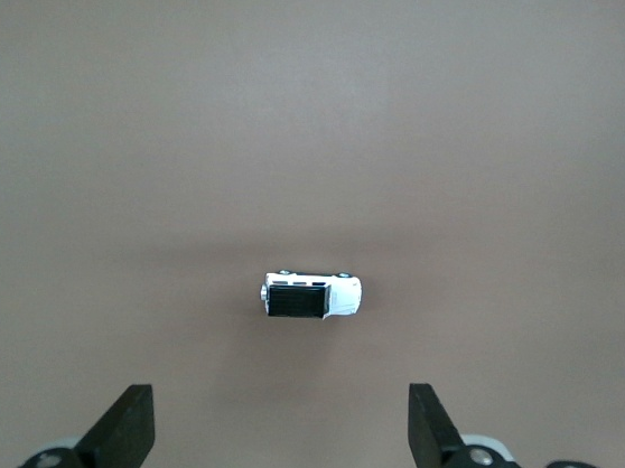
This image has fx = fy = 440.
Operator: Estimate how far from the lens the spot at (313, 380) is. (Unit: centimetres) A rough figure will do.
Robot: 62 centimetres
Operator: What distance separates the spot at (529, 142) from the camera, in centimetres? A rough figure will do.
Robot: 57 centimetres
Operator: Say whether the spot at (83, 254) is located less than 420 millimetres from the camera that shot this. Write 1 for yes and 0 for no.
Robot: 0
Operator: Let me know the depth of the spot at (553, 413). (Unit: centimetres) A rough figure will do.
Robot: 65 centimetres
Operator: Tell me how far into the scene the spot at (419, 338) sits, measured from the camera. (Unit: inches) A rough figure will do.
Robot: 24 inches
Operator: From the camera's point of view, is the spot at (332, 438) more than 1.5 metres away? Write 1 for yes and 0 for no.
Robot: 0
